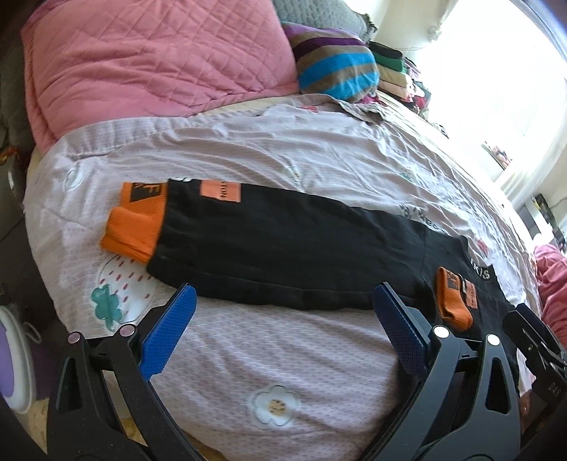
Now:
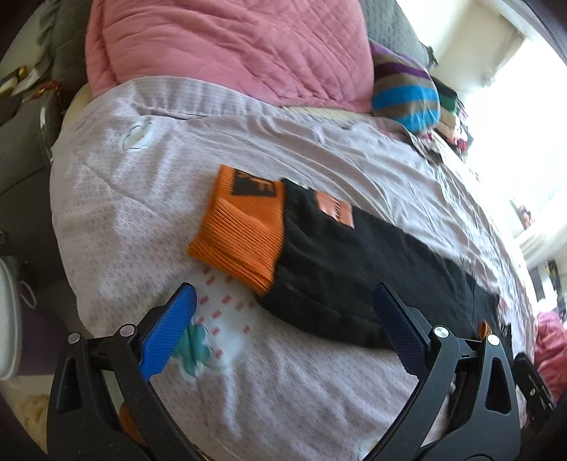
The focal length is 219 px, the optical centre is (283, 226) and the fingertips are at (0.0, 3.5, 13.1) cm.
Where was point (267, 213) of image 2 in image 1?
[153, 208]
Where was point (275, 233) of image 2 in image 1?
[156, 221]
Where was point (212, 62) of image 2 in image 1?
[120, 100]
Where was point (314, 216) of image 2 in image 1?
[193, 201]
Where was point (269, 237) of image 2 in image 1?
[150, 225]
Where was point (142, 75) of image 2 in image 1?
[70, 129]
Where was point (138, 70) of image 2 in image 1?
[67, 126]
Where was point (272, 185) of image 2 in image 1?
[159, 186]
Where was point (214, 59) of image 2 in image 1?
[121, 97]
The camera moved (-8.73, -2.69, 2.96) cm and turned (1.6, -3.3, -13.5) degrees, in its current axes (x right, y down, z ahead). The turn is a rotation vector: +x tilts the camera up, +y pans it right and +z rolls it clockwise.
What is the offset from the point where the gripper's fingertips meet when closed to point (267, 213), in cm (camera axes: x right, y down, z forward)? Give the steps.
In image 1: (153, 208)
Lens distortion: too large to triangulate
Estimated depth ≈ 14.3 cm
Right of the camera = (x - centre x) * depth / focal length = (267 - 283) * 14.3 / 219 = -1.0 cm
Down from the camera = (y - centre y) * depth / focal length = (213 - 226) * 14.3 / 219 = -0.8 cm
From the fingertips = (right, down, depth) - fingertips = (-1.0, -0.8, 14.3) - (0.0, 3.5, 13.1) = (-1.0, -4.3, 1.2) cm
Between the fingers? no
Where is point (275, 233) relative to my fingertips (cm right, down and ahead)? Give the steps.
In image 1: (156, 221)
Lens distortion: too large to triangulate
Estimated depth ≈ 13.6 cm
Right of the camera = (x - centre x) * depth / focal length = (275 - 283) * 13.6 / 219 = -0.5 cm
Down from the camera = (y - centre y) * depth / focal length = (233 - 226) * 13.6 / 219 = 0.4 cm
From the fingertips = (right, down, depth) - fingertips = (-0.5, 0.4, 13.6) - (0.0, 3.5, 13.1) = (-0.5, -3.1, 0.5) cm
Between the fingers? no
